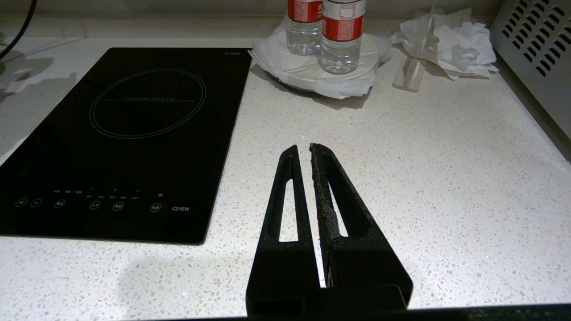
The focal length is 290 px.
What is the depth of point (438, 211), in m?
0.34
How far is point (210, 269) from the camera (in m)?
0.30
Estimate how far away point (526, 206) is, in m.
0.34
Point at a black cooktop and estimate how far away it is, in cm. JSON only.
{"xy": [109, 176], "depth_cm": 37.7}
